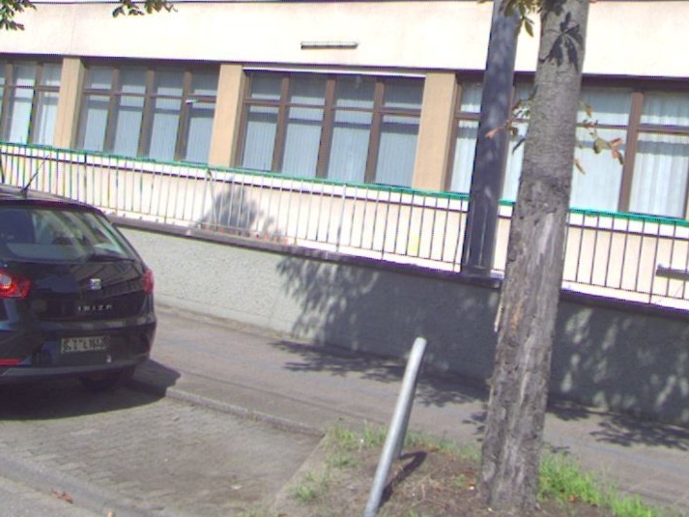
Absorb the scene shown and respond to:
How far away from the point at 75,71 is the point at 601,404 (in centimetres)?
2131

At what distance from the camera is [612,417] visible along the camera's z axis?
8.14m

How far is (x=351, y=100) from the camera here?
71.4 ft

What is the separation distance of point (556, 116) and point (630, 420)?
13.9ft

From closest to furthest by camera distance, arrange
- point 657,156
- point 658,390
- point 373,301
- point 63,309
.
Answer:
point 63,309 < point 658,390 < point 373,301 < point 657,156

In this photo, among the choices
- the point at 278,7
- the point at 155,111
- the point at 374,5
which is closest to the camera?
the point at 374,5

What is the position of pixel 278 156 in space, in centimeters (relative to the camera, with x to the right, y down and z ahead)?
(-153, -233, 2251)

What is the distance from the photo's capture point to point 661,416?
816cm

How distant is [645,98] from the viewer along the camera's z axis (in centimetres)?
1774

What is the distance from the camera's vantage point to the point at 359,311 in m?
9.96

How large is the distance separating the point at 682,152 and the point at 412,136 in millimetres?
5957

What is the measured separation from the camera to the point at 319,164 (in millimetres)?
21773

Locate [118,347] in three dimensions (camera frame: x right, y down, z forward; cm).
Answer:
(-154, 58, 665)

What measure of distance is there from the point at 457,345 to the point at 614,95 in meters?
10.6

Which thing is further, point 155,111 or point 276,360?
point 155,111

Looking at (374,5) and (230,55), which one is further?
(230,55)

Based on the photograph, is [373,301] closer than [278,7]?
Yes

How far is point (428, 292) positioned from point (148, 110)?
17.1 meters

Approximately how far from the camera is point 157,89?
25.3 m

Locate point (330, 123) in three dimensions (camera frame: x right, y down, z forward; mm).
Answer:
(-304, -2988, 21731)

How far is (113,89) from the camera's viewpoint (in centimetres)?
2583

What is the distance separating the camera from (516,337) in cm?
469

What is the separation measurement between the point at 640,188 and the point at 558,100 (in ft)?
46.2
